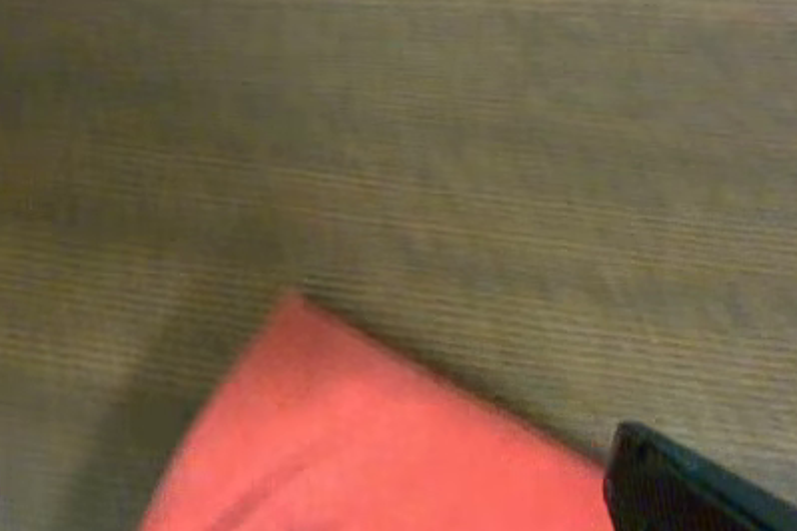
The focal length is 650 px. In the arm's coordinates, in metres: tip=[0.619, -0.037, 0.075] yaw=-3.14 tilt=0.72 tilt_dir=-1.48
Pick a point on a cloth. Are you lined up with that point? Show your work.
Cloth: pixel (354, 480)
Where the gripper would land if lowered vertically: (322, 437)
Gap right in the picture ≈ 0.008 m
Gap up in the picture ≈ -0.011 m
Picture right, in the arm's axes = (cos(yaw), sin(yaw)) = (cos(-3.14), sin(-3.14)) = (-1.000, -0.002)
Picture up, in the arm's axes = (-sin(yaw), cos(yaw)) = (0.002, -1.000)
Move = gap right × picture right + gap up × picture up = 0.008 × (-1.000, -0.002) + (-0.011) × (0.002, -1.000) = (-0.008, 0.011) m
New position = tip + move = (0.619, -0.037) + (-0.008, 0.011) = (0.611, -0.026) m
Distance to move = √((-0.008)² + 0.011²) = 0.014 m
Lined up (within 0.02 m)? 0.014 < 0.02, so yes
